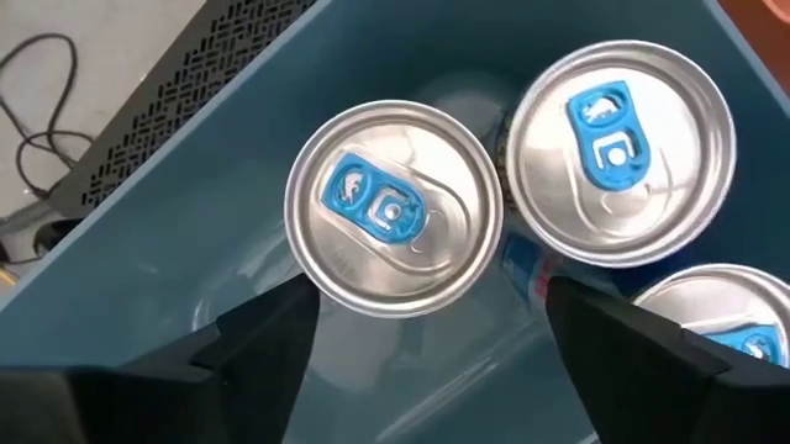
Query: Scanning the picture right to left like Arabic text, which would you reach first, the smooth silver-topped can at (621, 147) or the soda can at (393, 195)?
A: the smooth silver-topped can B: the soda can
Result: A
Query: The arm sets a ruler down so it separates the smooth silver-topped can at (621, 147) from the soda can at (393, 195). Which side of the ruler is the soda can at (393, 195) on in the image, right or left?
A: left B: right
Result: A
